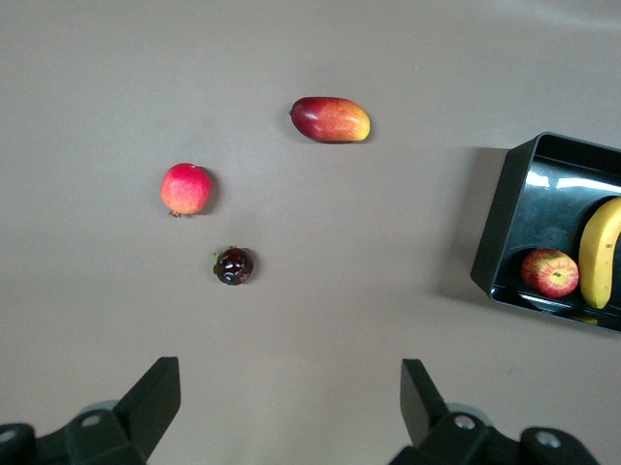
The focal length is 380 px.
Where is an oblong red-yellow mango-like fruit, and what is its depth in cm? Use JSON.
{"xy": [331, 119], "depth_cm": 55.4}
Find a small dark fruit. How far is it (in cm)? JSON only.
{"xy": [232, 264], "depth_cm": 59.3}
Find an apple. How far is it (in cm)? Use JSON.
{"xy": [550, 273], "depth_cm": 55.5}
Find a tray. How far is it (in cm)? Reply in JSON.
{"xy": [505, 228], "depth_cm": 53.1}
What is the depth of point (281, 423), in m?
0.672
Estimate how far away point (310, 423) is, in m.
0.669
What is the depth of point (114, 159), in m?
0.629
